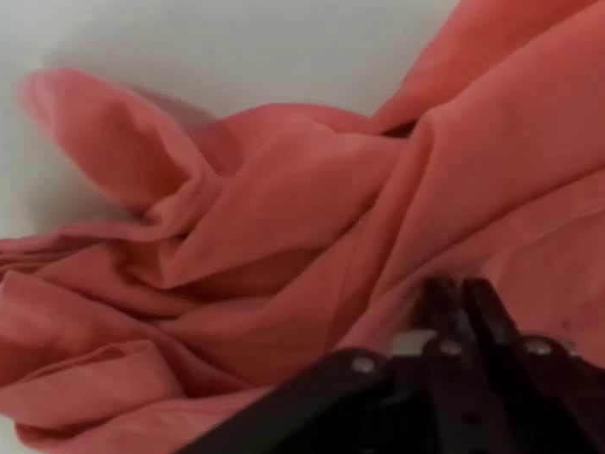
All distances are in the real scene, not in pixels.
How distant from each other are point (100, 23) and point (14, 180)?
0.204ft

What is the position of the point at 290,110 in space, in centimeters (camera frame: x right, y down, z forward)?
(-0.3, -3.4, 18.6)

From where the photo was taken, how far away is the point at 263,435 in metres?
0.100

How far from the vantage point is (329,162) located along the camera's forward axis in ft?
0.540

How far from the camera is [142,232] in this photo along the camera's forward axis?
0.177m

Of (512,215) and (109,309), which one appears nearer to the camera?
(512,215)

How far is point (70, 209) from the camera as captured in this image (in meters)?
0.212

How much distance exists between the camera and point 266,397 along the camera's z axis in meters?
0.111

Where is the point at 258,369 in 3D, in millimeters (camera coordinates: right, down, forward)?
(-13, 43, 187)

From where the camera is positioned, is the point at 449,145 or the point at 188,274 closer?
the point at 449,145

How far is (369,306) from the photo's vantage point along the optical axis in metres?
0.169

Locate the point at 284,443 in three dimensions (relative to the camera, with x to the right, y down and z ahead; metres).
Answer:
(-0.003, 0.034, 0.098)

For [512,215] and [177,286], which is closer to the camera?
[512,215]

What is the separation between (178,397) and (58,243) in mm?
56

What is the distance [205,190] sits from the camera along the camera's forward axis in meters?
0.170

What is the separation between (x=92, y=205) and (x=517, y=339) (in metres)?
0.144

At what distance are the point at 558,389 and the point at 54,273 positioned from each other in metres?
0.135

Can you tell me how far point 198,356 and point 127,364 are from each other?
0.073 ft

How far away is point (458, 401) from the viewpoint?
100mm

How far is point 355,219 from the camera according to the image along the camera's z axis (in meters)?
0.173

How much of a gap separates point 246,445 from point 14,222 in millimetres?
151
